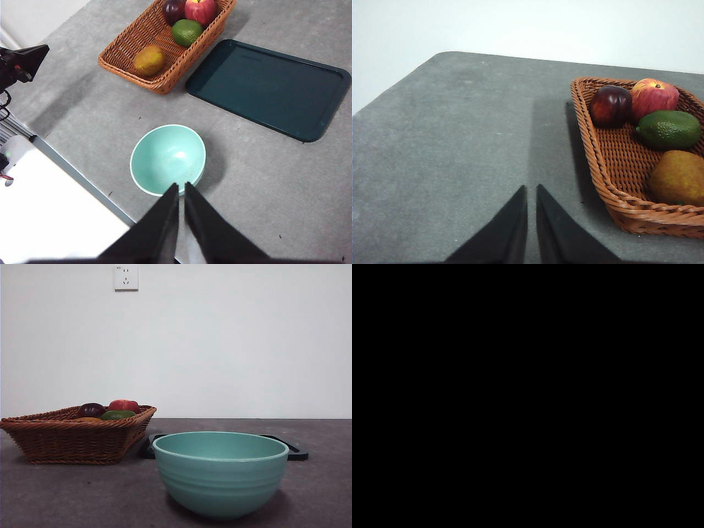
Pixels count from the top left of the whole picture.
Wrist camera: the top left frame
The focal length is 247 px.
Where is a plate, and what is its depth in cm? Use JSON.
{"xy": [269, 87], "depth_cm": 46.0}
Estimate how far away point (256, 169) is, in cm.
39.0
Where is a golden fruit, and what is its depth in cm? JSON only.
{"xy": [148, 59], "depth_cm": 50.9}
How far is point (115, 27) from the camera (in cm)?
69.0
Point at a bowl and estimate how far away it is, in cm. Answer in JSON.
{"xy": [167, 159], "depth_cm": 42.5}
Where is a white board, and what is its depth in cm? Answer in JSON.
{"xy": [49, 209], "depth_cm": 44.0}
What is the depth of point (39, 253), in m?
0.401
